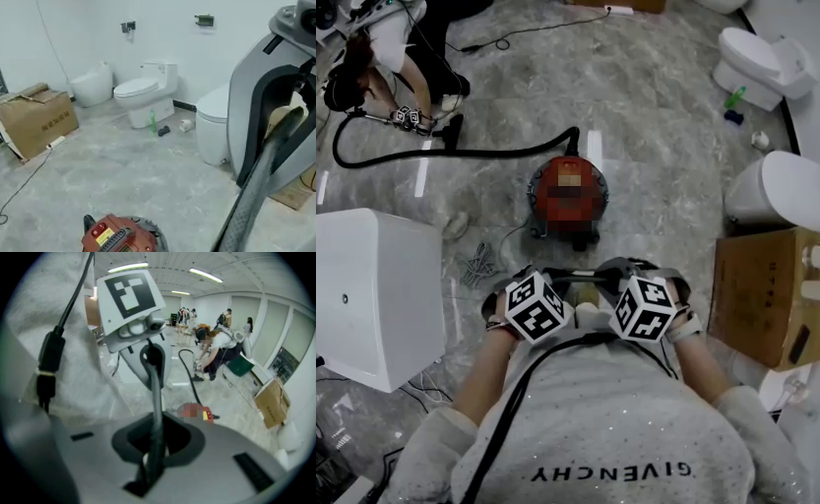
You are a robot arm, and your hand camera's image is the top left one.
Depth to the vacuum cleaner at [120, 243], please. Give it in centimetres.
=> 42 centimetres
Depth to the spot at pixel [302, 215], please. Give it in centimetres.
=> 72 centimetres
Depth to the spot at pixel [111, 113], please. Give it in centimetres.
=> 245 centimetres
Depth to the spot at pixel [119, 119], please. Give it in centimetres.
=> 222 centimetres
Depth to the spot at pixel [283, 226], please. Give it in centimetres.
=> 70 centimetres
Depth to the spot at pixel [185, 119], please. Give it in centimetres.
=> 204 centimetres
